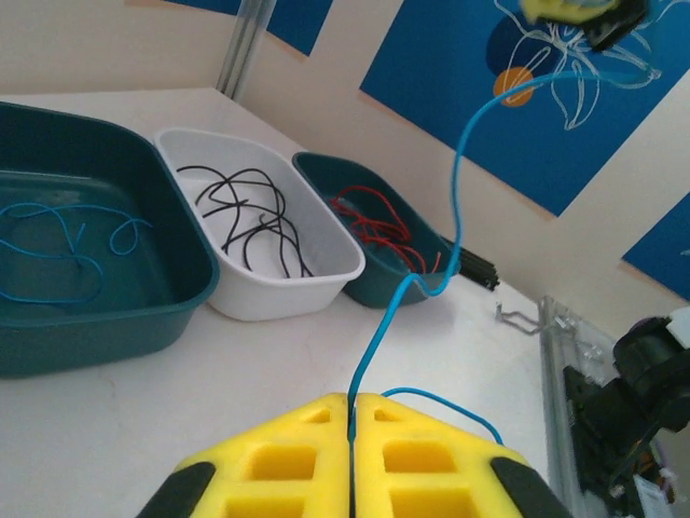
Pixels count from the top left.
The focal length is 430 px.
### How far is it from the surface at (474, 166) over to the surface at (594, 430)? Reply in plain English.
~44.7 cm

### checking depth order, the surface at (634, 176) or the surface at (137, 148) nearer the camera? Reply in plain English.
Pretty sure it's the surface at (137, 148).

### How much distance separates the camera from the surface at (168, 117)? Reply in plain English.
About 61.0 cm.

### Which of the surface at (547, 41) or the surface at (474, 166) is the shorter distance from the camera? Reply in plain English.
The surface at (547, 41) is closer to the camera.

### I want to know how far the surface at (267, 139) is from the camera. Reply in plain English.
Depth: 71.9 cm.

### Would the surface at (594, 430) be more than 100 cm from the camera in this shot? Reply YES or NO.
NO

